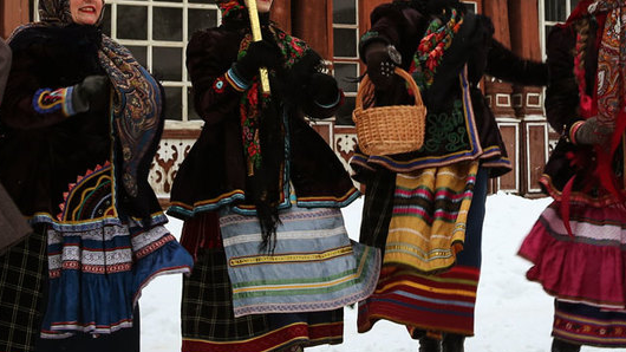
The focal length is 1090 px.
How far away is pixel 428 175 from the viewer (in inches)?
177

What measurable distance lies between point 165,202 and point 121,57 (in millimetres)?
5938

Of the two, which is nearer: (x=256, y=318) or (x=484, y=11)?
(x=256, y=318)

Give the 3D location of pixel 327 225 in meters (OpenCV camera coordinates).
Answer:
(0.06, 0.20, 4.46)

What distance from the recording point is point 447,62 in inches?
179

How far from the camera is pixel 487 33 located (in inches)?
184

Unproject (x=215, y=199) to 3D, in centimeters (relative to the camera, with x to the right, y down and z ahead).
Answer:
(-39, 9, 438)

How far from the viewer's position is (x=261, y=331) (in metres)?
4.37

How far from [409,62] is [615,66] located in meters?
0.86

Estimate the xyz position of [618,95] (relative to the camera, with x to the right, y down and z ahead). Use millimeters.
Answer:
(1248, -330, 4410)

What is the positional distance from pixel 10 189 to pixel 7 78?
0.42 m

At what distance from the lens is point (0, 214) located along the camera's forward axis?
3670 mm

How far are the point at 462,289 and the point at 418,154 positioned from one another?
0.58 metres

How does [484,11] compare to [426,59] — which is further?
[484,11]

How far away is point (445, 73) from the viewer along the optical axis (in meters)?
4.54

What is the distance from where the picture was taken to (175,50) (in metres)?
10.5

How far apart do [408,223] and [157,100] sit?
1125mm

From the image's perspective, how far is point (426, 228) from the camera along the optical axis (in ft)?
14.6

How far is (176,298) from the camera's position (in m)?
7.06

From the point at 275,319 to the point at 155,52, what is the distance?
6.48 meters
